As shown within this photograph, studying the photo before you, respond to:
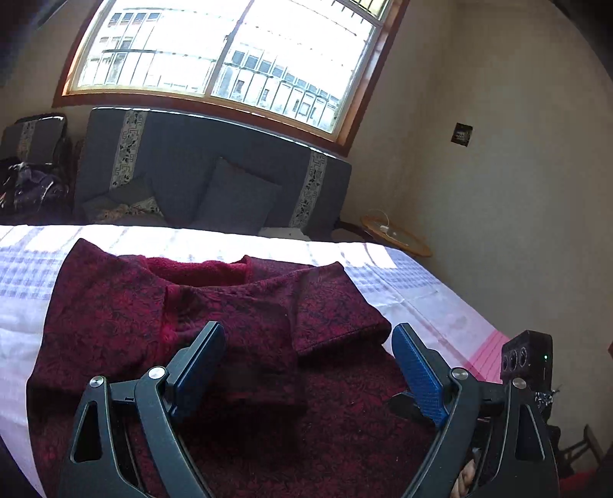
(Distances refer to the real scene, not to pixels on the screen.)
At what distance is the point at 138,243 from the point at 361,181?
1.678 meters

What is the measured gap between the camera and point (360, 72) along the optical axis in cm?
135.9

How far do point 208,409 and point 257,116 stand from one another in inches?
55.15

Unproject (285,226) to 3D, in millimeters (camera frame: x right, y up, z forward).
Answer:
(-128, 189, 1351)

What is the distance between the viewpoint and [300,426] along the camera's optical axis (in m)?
0.180

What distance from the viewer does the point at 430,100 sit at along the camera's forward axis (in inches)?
62.57

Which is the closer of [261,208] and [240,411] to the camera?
[240,411]

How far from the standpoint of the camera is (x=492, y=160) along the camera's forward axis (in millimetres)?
1238

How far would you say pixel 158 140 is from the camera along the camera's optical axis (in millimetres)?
849

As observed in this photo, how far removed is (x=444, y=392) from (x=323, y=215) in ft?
4.737

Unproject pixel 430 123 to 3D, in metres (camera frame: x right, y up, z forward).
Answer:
(1.099, 1.222, 1.653)

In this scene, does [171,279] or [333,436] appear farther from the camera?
[171,279]

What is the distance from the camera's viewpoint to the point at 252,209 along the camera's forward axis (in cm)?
112.1

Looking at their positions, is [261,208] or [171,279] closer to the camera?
[171,279]

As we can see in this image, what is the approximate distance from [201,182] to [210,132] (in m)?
0.255

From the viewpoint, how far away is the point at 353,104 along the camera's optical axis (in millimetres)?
1454

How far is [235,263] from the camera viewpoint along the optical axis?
396 mm

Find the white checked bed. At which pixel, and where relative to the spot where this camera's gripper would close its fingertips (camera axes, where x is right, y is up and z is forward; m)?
[402,276], offset (0.268, -0.012, 0.495)
